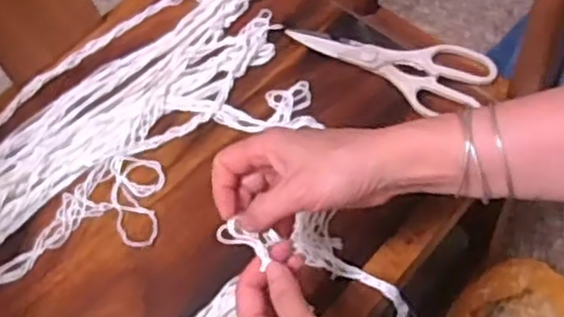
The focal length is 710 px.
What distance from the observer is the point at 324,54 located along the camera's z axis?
710mm

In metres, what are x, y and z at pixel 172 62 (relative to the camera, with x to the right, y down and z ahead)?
(-0.110, -0.098, 0.719)

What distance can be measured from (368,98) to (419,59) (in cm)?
6.5

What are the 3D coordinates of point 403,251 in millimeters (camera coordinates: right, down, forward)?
(102, 76, 608)

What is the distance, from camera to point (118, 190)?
663mm

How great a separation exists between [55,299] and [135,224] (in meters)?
0.087

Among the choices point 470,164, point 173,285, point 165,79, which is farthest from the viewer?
point 165,79

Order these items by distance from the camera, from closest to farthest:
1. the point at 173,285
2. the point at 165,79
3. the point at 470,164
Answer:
the point at 470,164 → the point at 173,285 → the point at 165,79

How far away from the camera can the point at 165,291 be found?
24.27 inches

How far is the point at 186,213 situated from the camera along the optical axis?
2.119 ft

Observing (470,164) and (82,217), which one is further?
(82,217)

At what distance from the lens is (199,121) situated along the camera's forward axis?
690 mm

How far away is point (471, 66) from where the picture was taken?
2.266 feet

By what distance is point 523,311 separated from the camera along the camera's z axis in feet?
3.335

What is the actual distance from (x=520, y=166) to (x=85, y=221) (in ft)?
1.281

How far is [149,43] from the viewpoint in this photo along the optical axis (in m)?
0.741

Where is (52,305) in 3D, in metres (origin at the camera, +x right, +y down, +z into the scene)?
(-0.189, 0.120, 0.621)

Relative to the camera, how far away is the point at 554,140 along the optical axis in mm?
420

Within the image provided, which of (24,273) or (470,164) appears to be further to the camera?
(24,273)

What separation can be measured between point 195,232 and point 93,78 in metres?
0.207

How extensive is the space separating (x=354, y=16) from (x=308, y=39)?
0.199ft

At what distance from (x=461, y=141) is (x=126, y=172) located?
0.343 m
